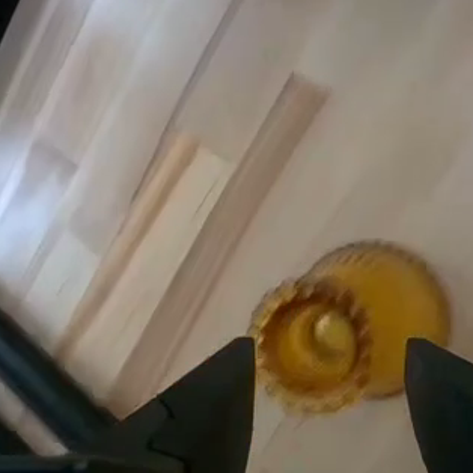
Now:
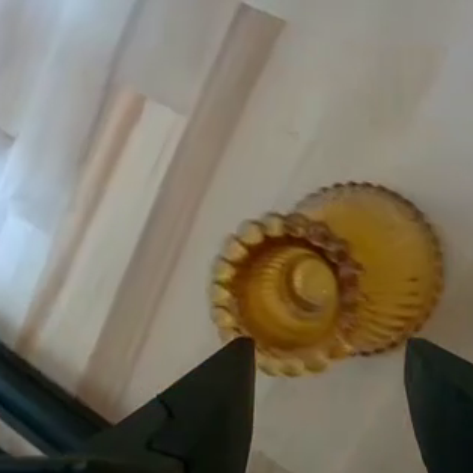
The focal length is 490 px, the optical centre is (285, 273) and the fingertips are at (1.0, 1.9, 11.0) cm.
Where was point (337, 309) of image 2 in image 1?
[353, 362]
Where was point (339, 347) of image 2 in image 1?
[352, 393]
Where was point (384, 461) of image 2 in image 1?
out of view
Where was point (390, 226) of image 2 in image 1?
[405, 289]
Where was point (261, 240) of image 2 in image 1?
[296, 296]
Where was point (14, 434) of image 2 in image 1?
[41, 433]
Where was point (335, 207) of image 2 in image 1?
[359, 269]
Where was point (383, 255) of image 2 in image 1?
[397, 315]
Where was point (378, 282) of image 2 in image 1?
[391, 340]
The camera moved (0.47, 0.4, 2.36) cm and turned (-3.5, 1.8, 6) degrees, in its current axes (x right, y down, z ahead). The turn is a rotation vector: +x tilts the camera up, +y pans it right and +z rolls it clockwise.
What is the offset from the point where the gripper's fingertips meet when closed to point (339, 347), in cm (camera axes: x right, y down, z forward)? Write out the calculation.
Same point in image 1: (352, 393)
Lens distortion: small
With the camera's turn undone = (352, 393) rotated by (3.5, -1.8, -6) degrees = (346, 355)
Shift in y = 355 - 347 = 8 px, too small to triangulate
Estimated depth ≈ 12.7 cm
Right of the camera = (x - centre x) · depth / focal length = (339 - 285) · 12.7 / 490 = 1.4 cm
Down from the camera = (y - centre y) · depth / focal length = (347 - 273) · 12.7 / 490 = 1.9 cm
From the fingertips = (right, down, depth) - fingertips = (1.4, 1.9, 12.7) - (1.0, 1.9, 11.0) = (0.4, 0.0, 1.7) cm
Is that point where the fingertips would close? no
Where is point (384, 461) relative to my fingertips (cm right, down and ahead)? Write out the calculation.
Same point in image 1: out of view, so can't triangulate
Estimated depth ≈ 20.3 cm
Right of the camera = (x - centre x) · depth / focal length = (384 - 285) · 20.3 / 490 = 4.1 cm
Down from the camera = (y - centre y) · depth / focal length = (461 - 273) · 20.3 / 490 = 7.8 cm
From the fingertips = (right, down, depth) - fingertips = (4.1, 7.8, 20.3) - (1.0, 1.9, 11.0) = (3.1, 5.9, 9.3) cm
Is that point where the fingertips would close? no
